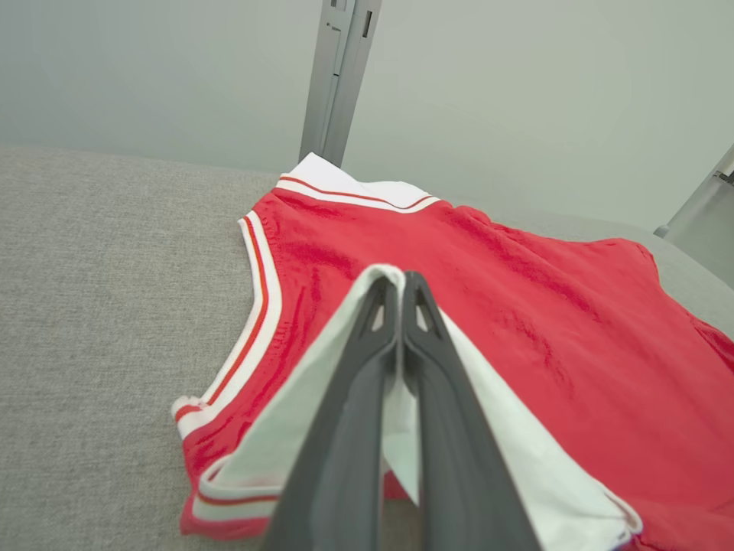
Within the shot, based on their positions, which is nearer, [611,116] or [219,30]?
[219,30]

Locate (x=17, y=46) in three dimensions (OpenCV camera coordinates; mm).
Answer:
(-459, -301, 470)

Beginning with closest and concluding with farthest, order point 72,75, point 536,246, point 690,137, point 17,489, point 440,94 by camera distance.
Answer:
point 17,489
point 536,246
point 72,75
point 440,94
point 690,137

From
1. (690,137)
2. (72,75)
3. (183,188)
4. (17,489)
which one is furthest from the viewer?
(690,137)

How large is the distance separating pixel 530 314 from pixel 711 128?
37.87 inches

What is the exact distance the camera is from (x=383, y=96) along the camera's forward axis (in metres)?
0.615

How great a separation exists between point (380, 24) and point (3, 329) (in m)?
0.575

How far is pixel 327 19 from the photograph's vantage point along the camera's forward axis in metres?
0.525

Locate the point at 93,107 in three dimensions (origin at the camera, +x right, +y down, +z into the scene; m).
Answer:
(-0.400, -0.246, 0.540)

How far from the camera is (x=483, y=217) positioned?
0.350 m

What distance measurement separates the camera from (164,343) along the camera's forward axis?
0.190 meters

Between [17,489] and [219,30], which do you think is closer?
[17,489]

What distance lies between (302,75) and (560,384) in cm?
55.5

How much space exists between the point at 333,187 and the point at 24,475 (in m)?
0.267

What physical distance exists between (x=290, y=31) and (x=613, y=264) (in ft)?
1.719

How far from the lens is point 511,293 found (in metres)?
0.283

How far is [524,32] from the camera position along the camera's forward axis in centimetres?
58.4

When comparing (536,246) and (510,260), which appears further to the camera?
(536,246)

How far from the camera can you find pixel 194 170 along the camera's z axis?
1.123 feet

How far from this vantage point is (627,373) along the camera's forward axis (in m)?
0.255

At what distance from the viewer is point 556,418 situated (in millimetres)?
213

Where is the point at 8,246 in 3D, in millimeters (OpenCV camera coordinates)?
(-203, -17, 210)

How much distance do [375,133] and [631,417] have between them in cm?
56.9
